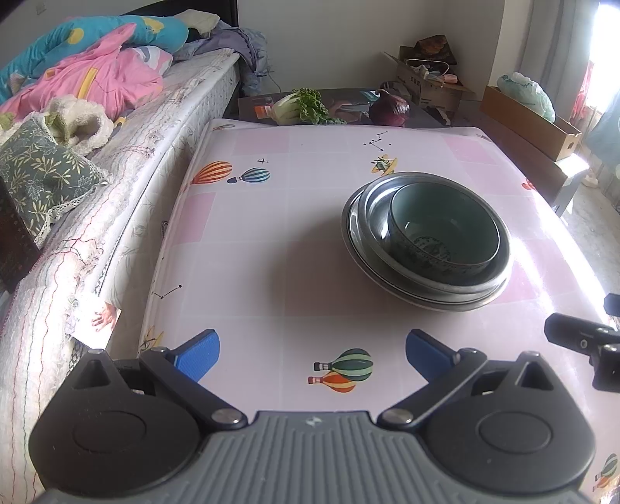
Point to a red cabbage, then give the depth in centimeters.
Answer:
(390, 109), 59.1 centimeters

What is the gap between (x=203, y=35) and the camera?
1.097 metres

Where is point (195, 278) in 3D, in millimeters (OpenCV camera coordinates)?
(-128, 16, 297)

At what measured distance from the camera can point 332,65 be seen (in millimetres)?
1550

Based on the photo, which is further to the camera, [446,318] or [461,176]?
[461,176]

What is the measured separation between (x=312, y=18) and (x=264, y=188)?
165.3 centimetres

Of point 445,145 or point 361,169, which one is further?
point 445,145

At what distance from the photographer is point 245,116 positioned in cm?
69.1

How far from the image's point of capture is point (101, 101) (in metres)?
0.473

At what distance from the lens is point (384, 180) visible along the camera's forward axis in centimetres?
30.6

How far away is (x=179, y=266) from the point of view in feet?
1.012

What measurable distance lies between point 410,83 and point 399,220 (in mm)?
1687

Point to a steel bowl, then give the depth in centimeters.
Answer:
(378,211), 28.5 centimeters

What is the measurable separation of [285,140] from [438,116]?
4.379ft

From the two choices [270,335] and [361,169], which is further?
[361,169]

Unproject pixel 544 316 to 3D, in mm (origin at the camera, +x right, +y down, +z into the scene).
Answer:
(280, 63, 261)

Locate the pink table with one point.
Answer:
(252, 233)

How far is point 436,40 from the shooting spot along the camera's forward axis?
126.5 centimetres

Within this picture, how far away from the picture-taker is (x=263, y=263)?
0.312 m

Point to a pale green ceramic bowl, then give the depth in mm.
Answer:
(446, 237), 298 mm

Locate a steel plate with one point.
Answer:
[426, 301]

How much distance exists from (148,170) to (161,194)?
86 mm
